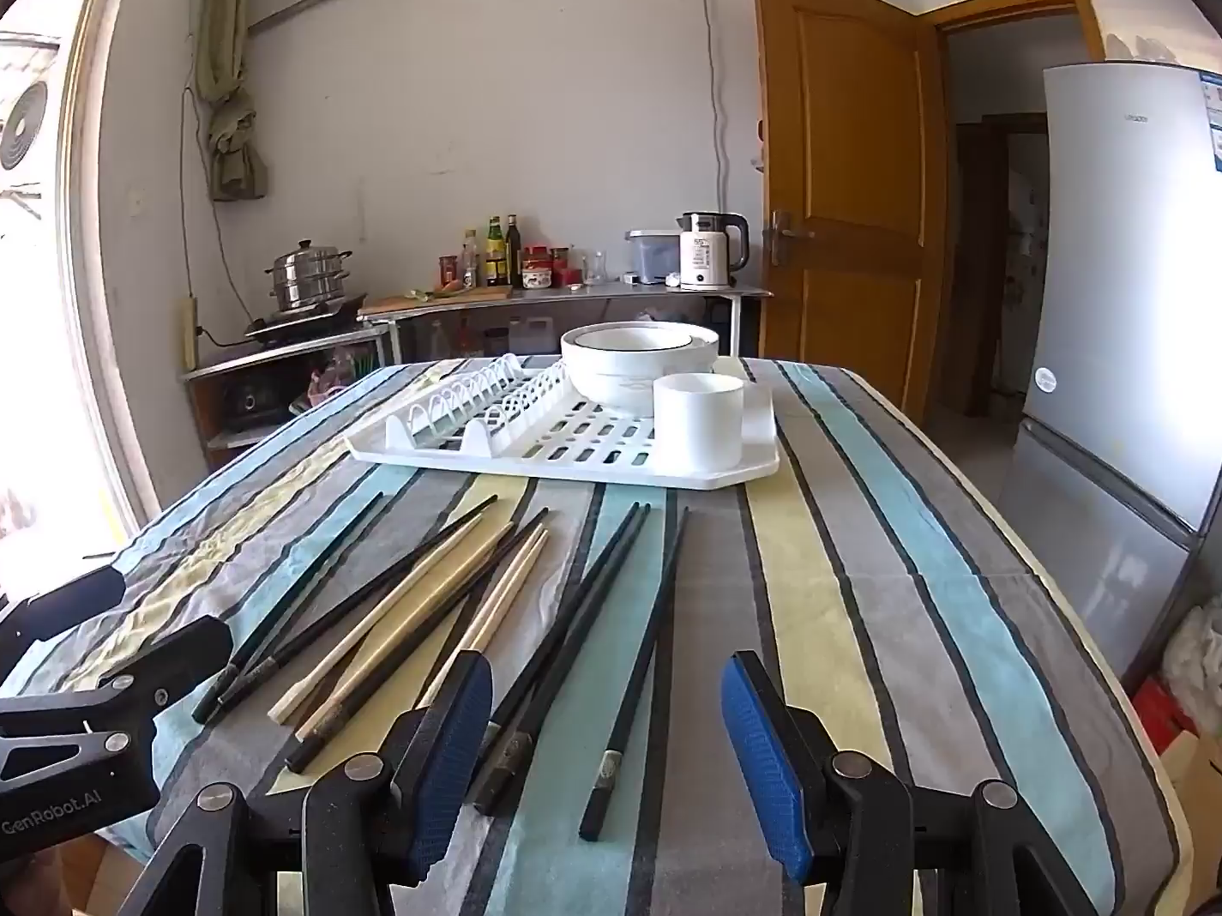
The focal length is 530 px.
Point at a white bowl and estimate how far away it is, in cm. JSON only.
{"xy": [613, 364], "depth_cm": 44.6}
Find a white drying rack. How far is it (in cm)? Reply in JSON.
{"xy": [518, 433], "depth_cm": 46.4}
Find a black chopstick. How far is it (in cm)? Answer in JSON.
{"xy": [598, 801], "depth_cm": 17.4}
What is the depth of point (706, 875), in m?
0.15
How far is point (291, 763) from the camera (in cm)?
17.9
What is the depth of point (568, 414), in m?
0.52
